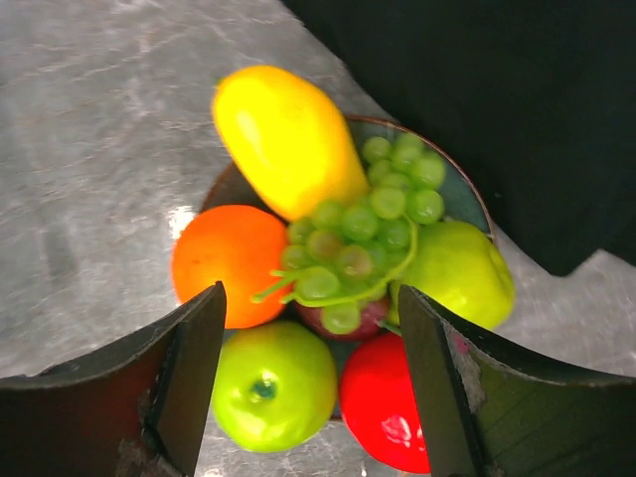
Distance to the grey-blue round plate at [466, 204] exceeds distance to point [227, 223] by how much in millimeters? No need to be exact. Answer: 44mm
Compute the norm of the vector from the grey-blue round plate at [466, 204] to point [475, 129]. [millimeters] No need to be exact. Answer: 48mm
How far off is the toy fruits at [228, 263] from whoever took this picture in millimeters? No need to be exact. Answer: 209mm
